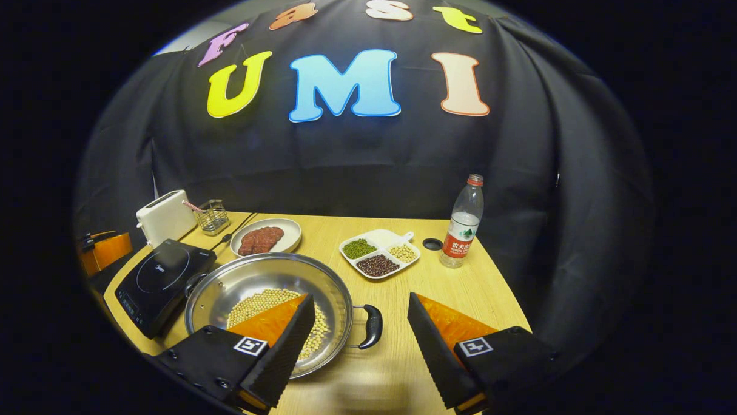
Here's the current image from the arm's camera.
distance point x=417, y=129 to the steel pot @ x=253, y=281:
614 millimetres
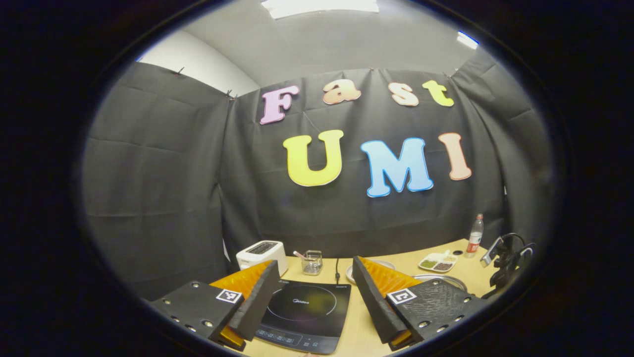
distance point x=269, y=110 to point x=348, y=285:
1241 millimetres
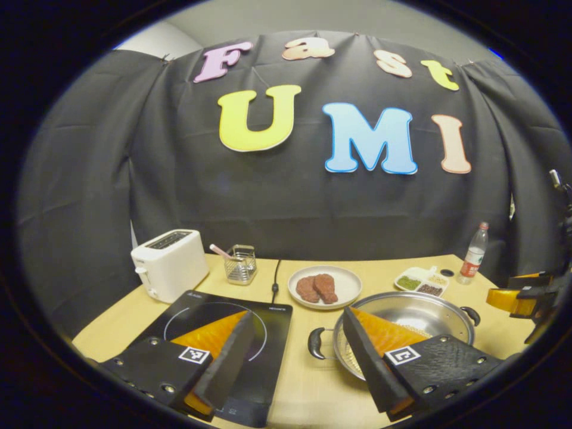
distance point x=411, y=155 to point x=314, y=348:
770 millimetres
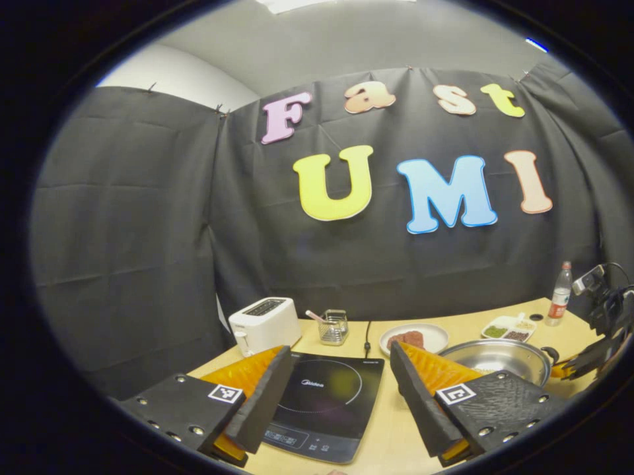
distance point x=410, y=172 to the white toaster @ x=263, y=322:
769 millimetres
